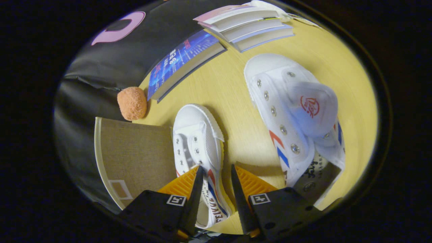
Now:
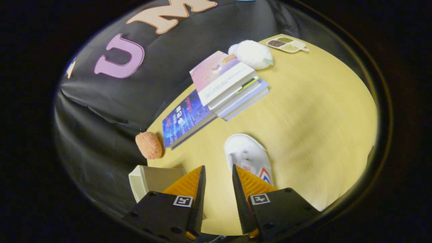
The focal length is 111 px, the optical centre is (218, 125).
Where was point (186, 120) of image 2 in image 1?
[180, 57]
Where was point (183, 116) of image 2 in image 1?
[177, 55]
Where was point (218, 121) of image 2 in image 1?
[229, 53]
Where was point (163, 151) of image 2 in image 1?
[147, 107]
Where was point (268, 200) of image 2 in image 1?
on the gripper
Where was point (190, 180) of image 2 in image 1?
on the gripper
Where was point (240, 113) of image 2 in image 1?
[259, 45]
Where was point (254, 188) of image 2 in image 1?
on the gripper
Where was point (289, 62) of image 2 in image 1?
out of view
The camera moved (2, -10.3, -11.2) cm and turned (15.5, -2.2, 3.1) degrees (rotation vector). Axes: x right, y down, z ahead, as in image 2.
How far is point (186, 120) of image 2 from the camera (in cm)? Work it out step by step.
Same point in image 1: (180, 57)
Lens distortion: too large to triangulate
Depth by eye ≈ 37.3 cm
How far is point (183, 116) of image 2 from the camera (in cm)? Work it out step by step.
Same point in image 1: (177, 55)
Lens distortion: too large to triangulate
Depth by eye ≈ 39.1 cm
